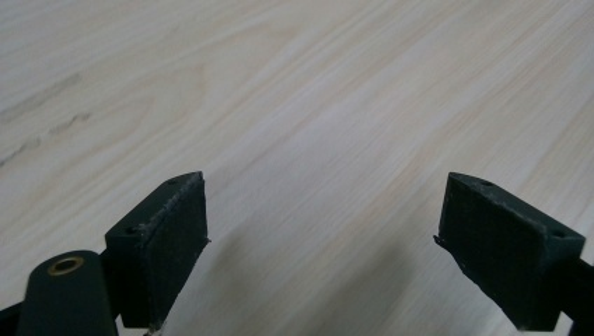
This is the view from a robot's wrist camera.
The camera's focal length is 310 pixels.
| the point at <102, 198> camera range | 0.12 m |
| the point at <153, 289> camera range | 0.07 m |
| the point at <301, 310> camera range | 0.11 m |
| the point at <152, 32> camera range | 0.17 m |
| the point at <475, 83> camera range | 0.15 m |
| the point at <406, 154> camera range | 0.13 m |
